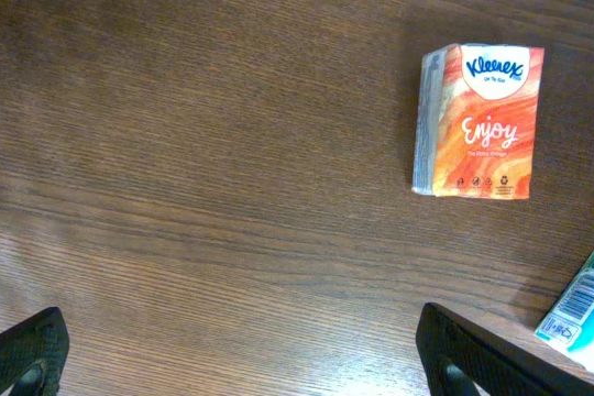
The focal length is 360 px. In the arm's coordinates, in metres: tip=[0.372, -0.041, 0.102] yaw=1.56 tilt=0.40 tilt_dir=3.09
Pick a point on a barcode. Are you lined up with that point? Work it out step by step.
Barcode: at (575, 307)
Going straight down, the gripper lands at: (239, 245)
Offset right in the image ≈ 0.194 m
Offset up in the image ≈ -0.033 m
Image right, in the arm's axes = (cos(yaw), sin(yaw)) = (cos(1.56), sin(1.56)) = (0.011, 1.000)
Image up, in the arm's axes = (-sin(yaw), cos(yaw)) = (-1.000, 0.011)
Move = offset right × image right + offset up × image up = 0.194 × (0.011, 1.000) + (-0.033) × (-1.000, 0.011) = (0.035, 0.194) m
Goal = tip + move = (0.372, -0.041) + (0.035, 0.194) = (0.407, 0.153) m
Length of the move = √(0.035² + 0.194²) = 0.197 m
Lined up (within 0.02 m)? 0.197 ≥ 0.02, so no
